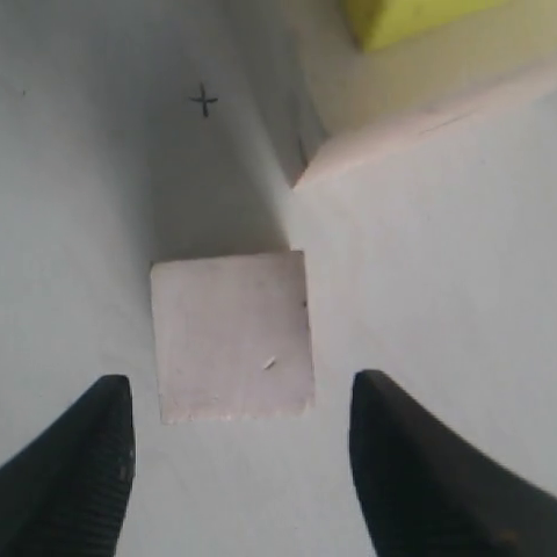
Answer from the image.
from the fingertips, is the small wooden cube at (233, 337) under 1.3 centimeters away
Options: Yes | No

No

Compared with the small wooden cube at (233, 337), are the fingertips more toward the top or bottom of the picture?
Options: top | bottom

bottom

